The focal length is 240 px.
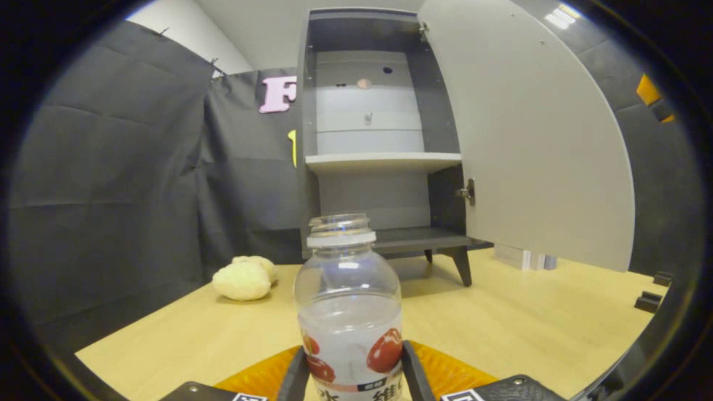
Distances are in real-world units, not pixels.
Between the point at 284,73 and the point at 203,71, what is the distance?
24.86 inches

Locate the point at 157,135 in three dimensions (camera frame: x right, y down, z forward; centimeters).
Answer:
(-98.6, -41.1, 81.7)

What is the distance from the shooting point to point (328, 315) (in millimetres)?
103

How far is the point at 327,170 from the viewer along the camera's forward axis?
624 mm

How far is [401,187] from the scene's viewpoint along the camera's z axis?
808 millimetres

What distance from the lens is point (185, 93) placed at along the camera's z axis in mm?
1006

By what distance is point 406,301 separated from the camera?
1.552 feet

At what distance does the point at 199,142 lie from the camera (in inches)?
44.82

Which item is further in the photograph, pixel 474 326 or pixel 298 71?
pixel 298 71

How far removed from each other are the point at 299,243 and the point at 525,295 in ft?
3.24

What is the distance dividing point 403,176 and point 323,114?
1.298ft

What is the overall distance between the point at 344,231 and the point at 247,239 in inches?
44.34

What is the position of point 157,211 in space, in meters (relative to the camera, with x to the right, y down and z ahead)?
(-0.910, 0.024, 0.786)

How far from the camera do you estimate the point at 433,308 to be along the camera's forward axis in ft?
1.39

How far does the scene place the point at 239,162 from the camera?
1.12 metres

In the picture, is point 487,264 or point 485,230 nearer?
point 485,230

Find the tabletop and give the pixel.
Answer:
(523, 316)

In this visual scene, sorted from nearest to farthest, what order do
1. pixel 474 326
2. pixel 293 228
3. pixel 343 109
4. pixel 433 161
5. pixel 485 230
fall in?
1. pixel 474 326
2. pixel 485 230
3. pixel 433 161
4. pixel 343 109
5. pixel 293 228

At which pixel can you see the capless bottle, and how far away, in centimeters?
(352, 324), 10.0 centimeters
